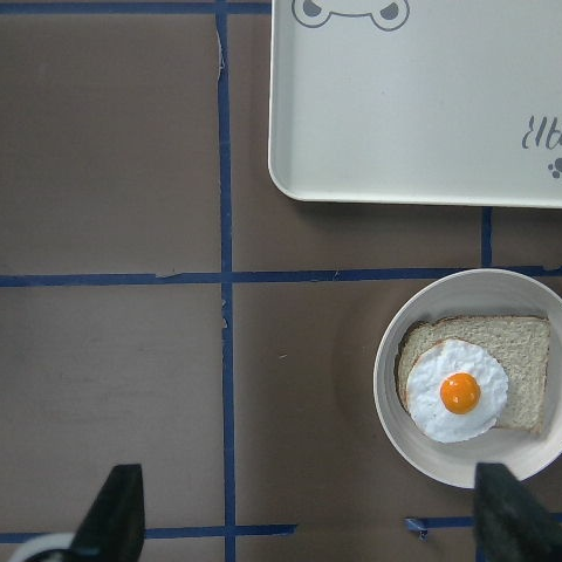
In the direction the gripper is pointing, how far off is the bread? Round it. Close to 33 cm.
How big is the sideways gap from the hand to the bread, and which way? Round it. My estimate is 22 cm right.
